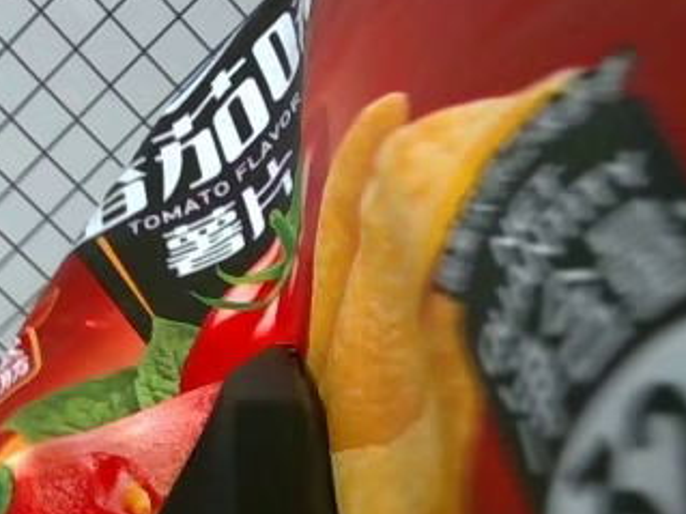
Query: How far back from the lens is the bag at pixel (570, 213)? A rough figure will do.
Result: 6 centimeters
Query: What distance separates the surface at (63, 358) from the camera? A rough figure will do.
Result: 12 centimeters
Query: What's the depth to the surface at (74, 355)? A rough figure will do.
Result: 12 centimeters
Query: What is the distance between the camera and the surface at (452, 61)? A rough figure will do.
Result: 7 centimeters
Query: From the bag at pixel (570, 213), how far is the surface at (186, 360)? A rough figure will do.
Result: 8 centimeters
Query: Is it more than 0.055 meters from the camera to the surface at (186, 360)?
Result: yes
